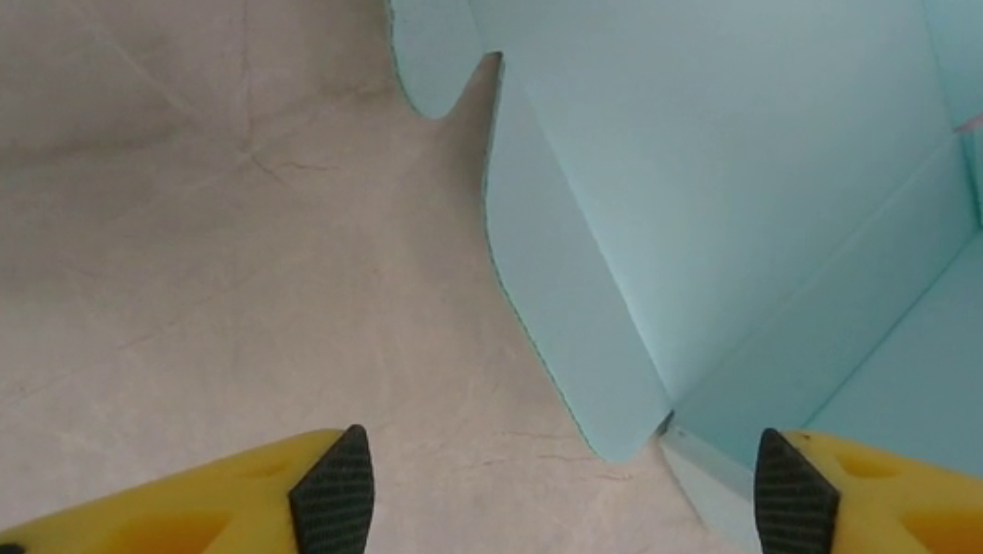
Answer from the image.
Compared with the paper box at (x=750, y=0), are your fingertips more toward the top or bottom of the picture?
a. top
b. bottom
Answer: b.
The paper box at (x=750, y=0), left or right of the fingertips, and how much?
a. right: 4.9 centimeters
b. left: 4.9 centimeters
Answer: a.
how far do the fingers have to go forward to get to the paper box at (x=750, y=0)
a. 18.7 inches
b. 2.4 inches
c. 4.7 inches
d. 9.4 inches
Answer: c.
